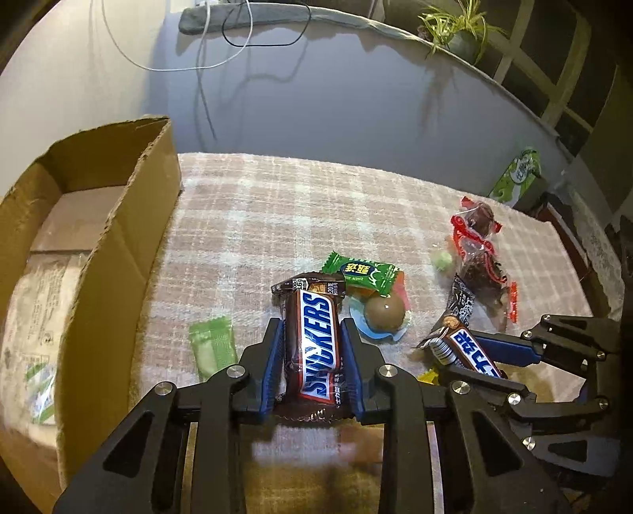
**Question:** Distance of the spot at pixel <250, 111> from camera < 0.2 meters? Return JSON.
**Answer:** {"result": false}

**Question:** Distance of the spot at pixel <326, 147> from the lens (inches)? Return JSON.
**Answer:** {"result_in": 25.0}

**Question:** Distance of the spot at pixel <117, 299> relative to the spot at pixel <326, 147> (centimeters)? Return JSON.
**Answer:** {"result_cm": 66.0}

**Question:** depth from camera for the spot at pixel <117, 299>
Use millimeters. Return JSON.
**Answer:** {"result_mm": 85}

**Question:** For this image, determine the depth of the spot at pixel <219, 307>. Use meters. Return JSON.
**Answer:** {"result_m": 0.130}

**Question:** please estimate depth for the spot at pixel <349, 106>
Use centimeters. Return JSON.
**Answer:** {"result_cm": 53.1}

